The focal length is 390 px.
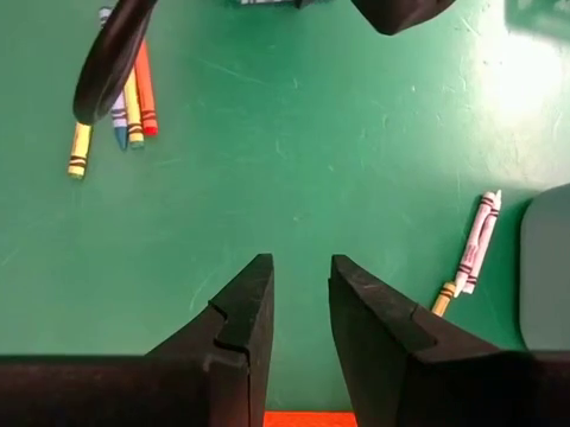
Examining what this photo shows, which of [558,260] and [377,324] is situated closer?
[377,324]

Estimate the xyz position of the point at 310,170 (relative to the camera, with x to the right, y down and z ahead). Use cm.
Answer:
(1.8, -3.2, 28.4)

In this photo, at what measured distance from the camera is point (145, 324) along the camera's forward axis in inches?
9.45

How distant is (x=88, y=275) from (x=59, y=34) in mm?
152

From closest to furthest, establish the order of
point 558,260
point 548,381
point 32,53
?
point 548,381
point 32,53
point 558,260

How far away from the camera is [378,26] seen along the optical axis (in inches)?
8.13

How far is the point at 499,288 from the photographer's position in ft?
1.08

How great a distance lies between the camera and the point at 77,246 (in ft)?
0.76

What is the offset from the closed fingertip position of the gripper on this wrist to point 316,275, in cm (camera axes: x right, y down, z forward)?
(1.6, 2.6, 16.9)

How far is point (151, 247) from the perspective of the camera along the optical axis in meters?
0.24

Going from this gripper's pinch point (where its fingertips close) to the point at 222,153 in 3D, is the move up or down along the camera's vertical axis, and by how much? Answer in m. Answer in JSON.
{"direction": "up", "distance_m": 0.059}

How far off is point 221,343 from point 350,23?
0.30 meters

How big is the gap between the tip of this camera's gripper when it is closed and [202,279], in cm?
15.8

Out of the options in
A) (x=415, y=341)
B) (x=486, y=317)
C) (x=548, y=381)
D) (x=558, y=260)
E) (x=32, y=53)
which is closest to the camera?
(x=548, y=381)

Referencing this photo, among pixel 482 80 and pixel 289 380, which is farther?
pixel 482 80

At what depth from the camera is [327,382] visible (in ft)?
0.90

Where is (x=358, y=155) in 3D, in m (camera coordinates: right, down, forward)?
(0.055, -0.044, 0.297)

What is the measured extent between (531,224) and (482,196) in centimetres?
4.4

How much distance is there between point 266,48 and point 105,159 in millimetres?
138

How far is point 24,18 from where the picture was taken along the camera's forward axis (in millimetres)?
230

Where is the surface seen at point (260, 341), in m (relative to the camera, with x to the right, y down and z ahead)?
(-0.004, 0.023, 0.070)

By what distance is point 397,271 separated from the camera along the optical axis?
0.985ft

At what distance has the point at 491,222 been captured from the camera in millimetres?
322

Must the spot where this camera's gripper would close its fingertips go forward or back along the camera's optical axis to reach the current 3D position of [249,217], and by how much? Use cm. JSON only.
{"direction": "forward", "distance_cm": 15.7}

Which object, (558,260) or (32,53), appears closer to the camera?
(32,53)

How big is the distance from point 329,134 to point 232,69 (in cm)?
8.5

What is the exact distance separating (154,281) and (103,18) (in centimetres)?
17.2
